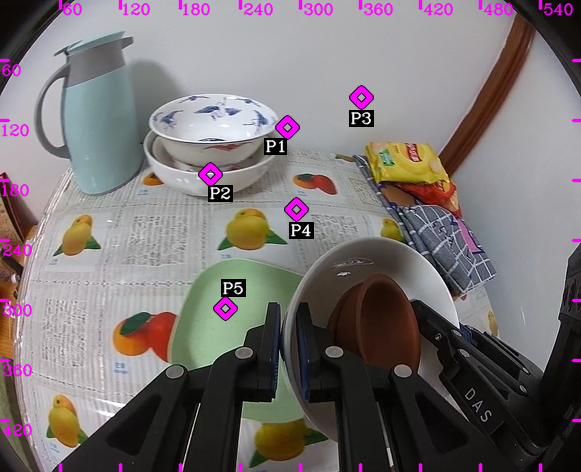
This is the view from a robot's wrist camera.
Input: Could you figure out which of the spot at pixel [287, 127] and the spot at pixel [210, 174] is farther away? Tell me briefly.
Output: Probably the spot at pixel [287, 127].
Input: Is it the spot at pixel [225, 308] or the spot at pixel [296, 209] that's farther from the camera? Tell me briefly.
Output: I think the spot at pixel [296, 209].
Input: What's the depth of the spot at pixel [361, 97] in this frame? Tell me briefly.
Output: Roughly 37.0 cm.
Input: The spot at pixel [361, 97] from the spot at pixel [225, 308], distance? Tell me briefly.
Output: Straight line: 47.0 cm.
